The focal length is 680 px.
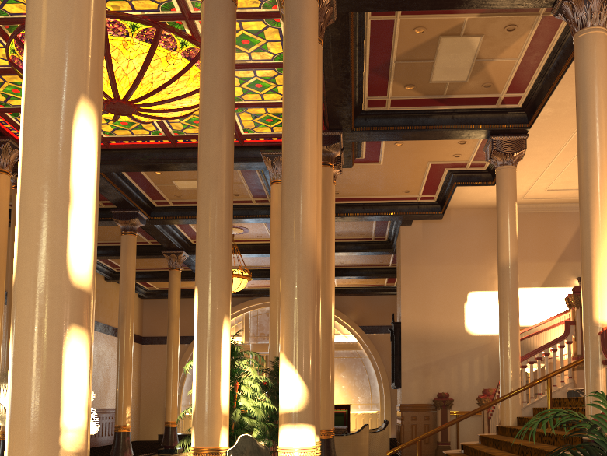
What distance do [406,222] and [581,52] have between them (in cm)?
969

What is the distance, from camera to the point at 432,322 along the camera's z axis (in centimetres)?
1680

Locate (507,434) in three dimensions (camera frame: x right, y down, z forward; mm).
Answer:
(3259, 3221, 10146)

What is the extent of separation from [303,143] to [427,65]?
4.24 m

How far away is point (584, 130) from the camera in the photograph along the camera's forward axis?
7.49m

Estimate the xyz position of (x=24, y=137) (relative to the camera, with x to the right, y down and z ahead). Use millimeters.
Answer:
(-1249, -390, 3213)

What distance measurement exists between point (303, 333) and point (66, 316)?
11.4 ft

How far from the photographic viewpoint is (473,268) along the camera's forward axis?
673 inches

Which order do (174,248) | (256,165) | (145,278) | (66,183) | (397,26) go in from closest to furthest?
(66,183) → (397,26) → (256,165) → (174,248) → (145,278)

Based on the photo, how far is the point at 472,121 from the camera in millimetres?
11663

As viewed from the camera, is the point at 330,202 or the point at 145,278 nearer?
the point at 330,202

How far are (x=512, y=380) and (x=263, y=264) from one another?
13.7 metres

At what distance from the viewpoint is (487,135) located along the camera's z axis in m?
11.9

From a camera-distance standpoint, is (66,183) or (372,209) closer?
(66,183)

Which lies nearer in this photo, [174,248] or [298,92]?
[298,92]

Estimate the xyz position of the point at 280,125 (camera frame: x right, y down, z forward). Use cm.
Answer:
(-40, -174, 1232)

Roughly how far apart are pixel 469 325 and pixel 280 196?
6902 millimetres

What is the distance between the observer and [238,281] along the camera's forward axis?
1841 cm

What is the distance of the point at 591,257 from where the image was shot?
7097mm

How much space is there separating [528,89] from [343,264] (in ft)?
43.6

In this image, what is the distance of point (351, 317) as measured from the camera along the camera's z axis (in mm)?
28160

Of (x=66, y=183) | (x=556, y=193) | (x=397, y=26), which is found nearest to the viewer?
(x=66, y=183)

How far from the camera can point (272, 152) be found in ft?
41.4
